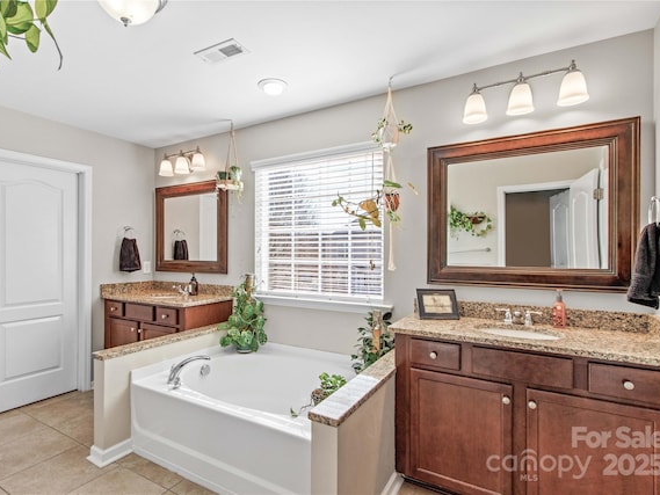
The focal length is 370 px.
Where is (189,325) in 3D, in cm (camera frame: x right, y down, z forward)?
(-115, 64, 303)

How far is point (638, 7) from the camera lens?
1.88 meters

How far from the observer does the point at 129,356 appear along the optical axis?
8.02ft

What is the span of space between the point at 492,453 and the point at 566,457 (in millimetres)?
320

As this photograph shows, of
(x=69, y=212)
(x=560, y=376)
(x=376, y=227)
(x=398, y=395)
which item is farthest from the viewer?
(x=69, y=212)

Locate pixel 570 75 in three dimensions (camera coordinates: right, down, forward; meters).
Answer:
(1.29, -0.92, 2.04)

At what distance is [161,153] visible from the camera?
4060mm

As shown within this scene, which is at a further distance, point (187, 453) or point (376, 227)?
point (376, 227)

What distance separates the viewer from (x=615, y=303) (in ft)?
6.90

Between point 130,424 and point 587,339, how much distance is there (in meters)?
2.75

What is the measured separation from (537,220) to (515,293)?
46 centimetres

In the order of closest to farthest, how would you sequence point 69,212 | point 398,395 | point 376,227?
point 398,395 → point 376,227 → point 69,212

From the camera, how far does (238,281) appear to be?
3464 millimetres

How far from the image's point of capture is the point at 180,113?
10.2ft

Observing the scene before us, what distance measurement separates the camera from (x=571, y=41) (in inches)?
84.3

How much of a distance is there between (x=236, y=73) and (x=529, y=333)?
2395 millimetres

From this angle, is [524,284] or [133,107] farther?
[133,107]

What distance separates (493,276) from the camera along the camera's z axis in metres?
2.38

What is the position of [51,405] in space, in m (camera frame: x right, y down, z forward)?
(-2.37, 1.34, 3.12)

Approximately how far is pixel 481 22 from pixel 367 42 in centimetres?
60

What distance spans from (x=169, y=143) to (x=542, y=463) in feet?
13.3

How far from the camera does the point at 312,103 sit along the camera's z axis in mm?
2931

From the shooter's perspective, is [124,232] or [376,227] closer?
[376,227]
